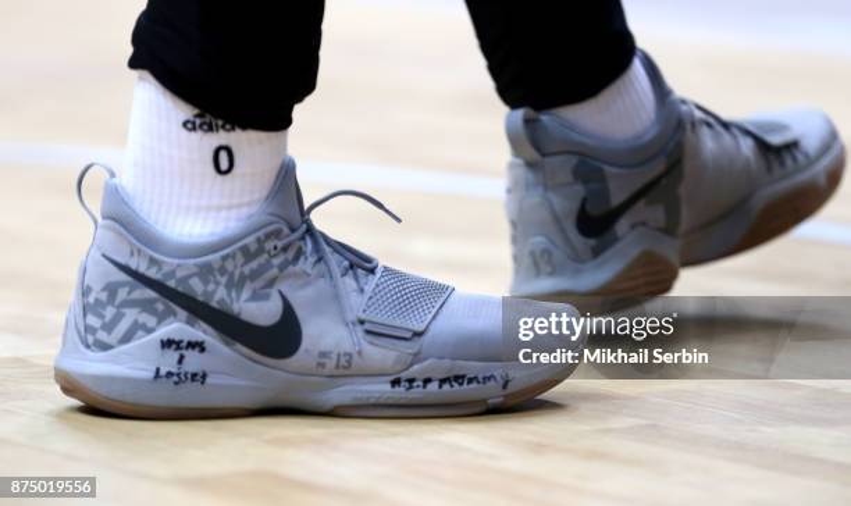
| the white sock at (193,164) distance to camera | 1.52 m |
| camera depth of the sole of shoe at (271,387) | 1.52 m |
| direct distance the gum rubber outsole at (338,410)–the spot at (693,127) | 0.44 m |
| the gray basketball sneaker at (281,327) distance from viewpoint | 1.52 m |
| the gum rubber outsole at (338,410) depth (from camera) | 1.53 m |
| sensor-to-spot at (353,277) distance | 1.55 m |
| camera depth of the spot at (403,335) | 1.53 m |
